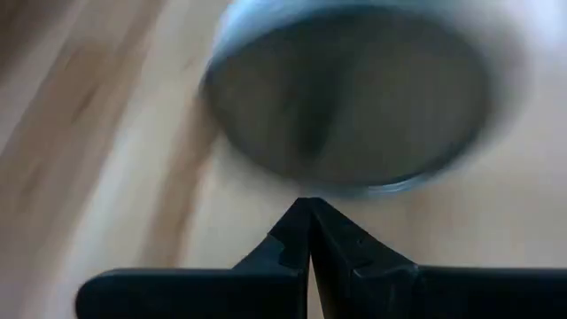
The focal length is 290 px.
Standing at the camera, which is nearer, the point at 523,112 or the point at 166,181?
the point at 166,181

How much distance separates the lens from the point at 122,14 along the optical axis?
0.16 meters

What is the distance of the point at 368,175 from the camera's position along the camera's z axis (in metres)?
0.14

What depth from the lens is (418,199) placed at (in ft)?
0.44

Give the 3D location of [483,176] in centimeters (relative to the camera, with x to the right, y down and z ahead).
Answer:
(9.8, 0.7, 14.1)

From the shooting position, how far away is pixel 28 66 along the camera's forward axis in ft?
0.47

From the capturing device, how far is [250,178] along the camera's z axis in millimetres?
130

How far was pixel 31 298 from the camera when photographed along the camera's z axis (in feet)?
0.34

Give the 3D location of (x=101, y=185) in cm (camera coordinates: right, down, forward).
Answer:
(-8.0, 1.0, 12.3)

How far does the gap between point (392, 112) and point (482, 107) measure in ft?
0.18

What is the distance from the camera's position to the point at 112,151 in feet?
0.43

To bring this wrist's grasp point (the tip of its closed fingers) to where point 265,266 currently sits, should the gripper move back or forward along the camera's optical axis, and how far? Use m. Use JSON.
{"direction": "back", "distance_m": 0.051}

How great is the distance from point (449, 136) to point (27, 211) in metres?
0.20

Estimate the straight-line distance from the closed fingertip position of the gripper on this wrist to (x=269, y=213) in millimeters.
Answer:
23

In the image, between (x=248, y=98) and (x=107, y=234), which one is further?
(x=248, y=98)

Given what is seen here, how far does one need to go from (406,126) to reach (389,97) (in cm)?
1.8

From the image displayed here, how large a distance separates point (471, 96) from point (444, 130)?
0.103ft

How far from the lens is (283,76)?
15.0 centimetres

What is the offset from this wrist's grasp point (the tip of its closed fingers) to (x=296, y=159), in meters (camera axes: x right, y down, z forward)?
(-0.005, -0.020, 0.026)

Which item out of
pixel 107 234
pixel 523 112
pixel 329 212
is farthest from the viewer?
pixel 523 112

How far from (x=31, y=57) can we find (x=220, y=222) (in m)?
0.13

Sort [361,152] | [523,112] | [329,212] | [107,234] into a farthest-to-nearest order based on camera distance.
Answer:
1. [523,112]
2. [361,152]
3. [107,234]
4. [329,212]

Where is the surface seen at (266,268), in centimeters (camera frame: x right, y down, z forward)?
(-0.4, 2.1, 5.8)

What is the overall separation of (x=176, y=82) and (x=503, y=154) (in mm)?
173

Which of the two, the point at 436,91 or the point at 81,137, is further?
the point at 436,91

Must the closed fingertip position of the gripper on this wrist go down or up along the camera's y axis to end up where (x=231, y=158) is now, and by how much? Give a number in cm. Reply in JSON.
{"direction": "up", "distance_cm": 2.1}

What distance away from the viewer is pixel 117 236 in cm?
11.6
